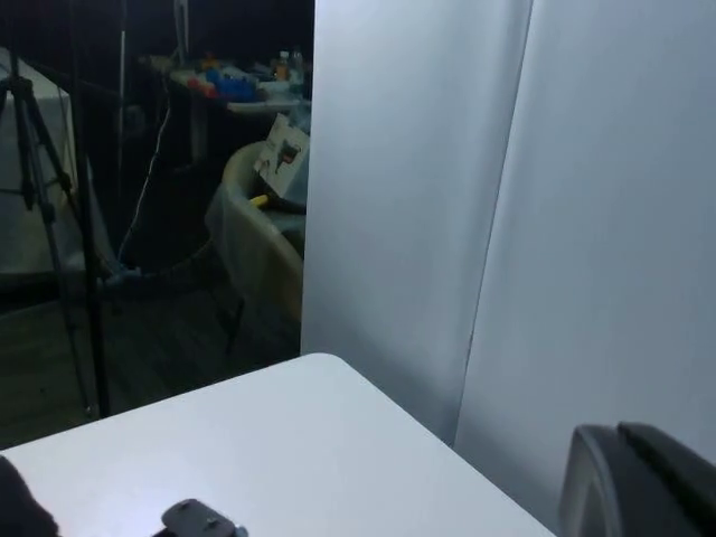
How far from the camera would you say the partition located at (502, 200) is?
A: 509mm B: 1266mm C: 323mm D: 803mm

D: 803mm

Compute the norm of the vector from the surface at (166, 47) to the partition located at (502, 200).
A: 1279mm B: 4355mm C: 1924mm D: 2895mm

D: 2895mm

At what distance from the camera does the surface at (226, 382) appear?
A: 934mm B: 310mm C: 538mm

A: 934mm

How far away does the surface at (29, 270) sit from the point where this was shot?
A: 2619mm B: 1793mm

A: 2619mm

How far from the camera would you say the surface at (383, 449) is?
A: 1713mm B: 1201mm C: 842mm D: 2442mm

C: 842mm

